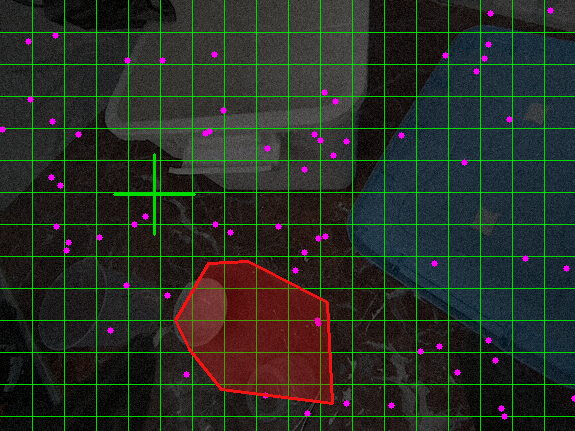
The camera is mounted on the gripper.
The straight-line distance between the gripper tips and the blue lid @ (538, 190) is 0.329 m.
